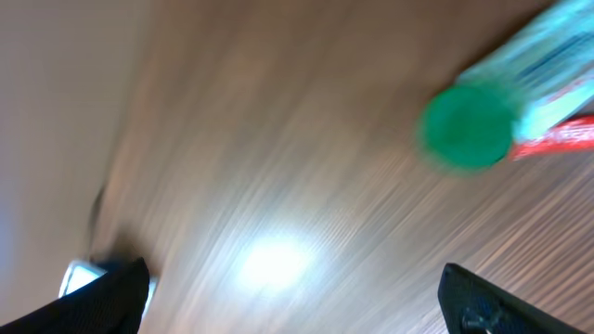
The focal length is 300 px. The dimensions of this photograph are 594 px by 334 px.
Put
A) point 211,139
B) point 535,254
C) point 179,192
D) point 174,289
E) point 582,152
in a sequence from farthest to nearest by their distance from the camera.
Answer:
point 174,289 → point 179,192 → point 211,139 → point 535,254 → point 582,152

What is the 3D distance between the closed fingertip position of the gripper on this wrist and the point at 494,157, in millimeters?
259

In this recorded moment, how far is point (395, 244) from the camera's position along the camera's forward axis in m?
0.336

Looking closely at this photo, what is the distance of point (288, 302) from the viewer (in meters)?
0.410

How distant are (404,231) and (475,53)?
0.190 meters

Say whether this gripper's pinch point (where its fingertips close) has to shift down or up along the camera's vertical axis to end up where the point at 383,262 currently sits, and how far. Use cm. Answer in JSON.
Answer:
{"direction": "down", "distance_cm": 7.6}

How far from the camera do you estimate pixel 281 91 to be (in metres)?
0.354

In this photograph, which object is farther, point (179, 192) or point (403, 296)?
point (179, 192)

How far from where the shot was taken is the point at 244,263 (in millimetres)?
427

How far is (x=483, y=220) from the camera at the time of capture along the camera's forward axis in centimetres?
29.7

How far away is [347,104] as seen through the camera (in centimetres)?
32.7

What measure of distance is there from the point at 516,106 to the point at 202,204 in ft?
1.265

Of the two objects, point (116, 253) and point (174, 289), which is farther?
point (116, 253)

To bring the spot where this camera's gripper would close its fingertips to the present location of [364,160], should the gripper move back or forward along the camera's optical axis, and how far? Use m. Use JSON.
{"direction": "forward", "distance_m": 0.237}

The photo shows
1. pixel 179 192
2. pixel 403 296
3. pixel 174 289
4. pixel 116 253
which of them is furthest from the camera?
pixel 116 253

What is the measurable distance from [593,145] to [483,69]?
10.7cm

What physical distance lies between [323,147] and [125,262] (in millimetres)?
429

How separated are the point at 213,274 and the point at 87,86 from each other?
0.335 m

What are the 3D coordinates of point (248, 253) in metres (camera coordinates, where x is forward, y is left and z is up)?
(0.421, 0.064, -0.123)

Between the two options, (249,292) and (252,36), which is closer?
(252,36)

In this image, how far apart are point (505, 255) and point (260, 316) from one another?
1.053 ft

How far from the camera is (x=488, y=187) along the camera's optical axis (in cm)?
29.0

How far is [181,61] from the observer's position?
1.318 feet

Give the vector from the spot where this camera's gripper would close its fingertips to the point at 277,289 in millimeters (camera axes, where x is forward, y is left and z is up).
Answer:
(319, 24, -135)

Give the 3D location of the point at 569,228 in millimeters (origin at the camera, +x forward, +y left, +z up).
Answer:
(271, -250, -57)

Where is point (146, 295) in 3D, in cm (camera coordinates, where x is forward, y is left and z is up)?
(9.4, 4.6, -4.1)

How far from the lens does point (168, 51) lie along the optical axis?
16.02 inches
